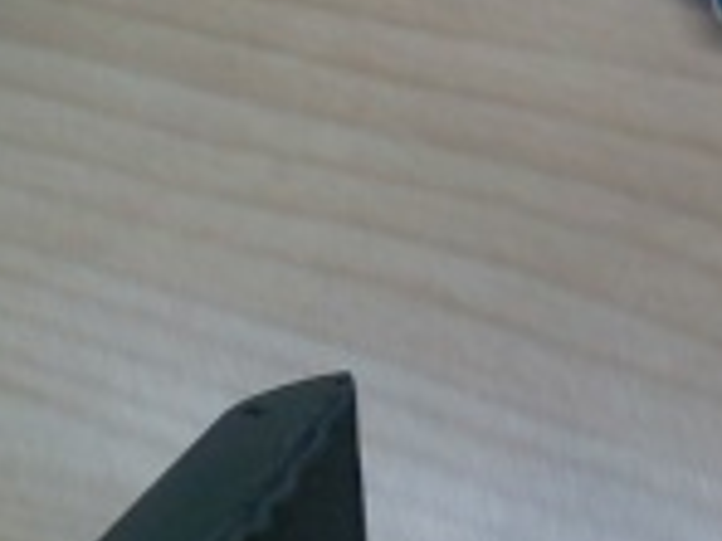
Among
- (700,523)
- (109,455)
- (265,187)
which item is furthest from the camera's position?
(265,187)

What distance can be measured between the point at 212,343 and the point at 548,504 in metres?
0.051

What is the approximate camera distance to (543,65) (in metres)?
0.164

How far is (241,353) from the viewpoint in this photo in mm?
145

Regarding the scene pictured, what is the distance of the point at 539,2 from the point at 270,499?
0.381ft

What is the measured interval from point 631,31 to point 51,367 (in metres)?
0.096

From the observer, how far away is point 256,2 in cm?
18.6

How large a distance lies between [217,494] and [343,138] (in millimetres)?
93

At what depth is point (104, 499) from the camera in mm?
137

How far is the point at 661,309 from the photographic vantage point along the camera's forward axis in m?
0.133

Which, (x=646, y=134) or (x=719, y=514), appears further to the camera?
(x=646, y=134)

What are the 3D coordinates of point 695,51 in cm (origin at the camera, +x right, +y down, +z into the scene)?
(5.0, -3.4, 15.9)

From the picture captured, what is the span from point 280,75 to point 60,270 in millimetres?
44

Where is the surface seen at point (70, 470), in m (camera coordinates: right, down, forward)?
(-0.035, 0.025, 0.141)

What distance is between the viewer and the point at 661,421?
4.90 inches

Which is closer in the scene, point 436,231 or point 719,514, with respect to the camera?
point 719,514

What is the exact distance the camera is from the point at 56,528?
137 mm

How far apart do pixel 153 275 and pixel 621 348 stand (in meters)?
0.065

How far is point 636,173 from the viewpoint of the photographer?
5.81 inches

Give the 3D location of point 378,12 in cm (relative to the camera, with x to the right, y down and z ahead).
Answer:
(0.4, -4.1, 17.9)

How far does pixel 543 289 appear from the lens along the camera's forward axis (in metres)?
0.140

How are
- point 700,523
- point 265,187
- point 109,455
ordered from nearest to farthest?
1. point 700,523
2. point 109,455
3. point 265,187

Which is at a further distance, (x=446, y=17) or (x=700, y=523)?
(x=446, y=17)
